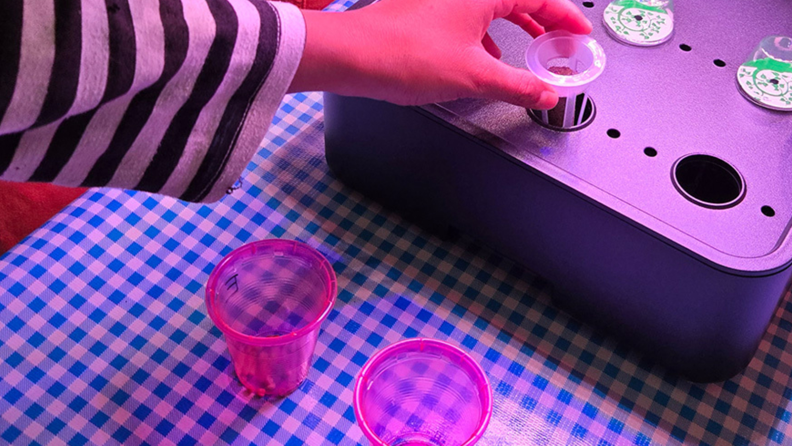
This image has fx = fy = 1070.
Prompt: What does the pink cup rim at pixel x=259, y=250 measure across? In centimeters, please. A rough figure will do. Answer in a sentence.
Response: A grasp on the pink cup rim at pixel x=259, y=250 requires a jaw opening of about 7 centimeters.

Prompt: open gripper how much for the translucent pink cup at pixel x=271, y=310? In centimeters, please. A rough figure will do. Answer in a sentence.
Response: For the translucent pink cup at pixel x=271, y=310, the width is 6 centimeters.

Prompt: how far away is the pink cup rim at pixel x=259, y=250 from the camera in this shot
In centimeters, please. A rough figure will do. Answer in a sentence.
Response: The camera sees the pink cup rim at pixel x=259, y=250 at a depth of 57 centimeters.

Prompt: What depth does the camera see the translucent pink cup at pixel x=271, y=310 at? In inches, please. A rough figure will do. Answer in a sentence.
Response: From where the picture was taken, the translucent pink cup at pixel x=271, y=310 is about 22 inches away.

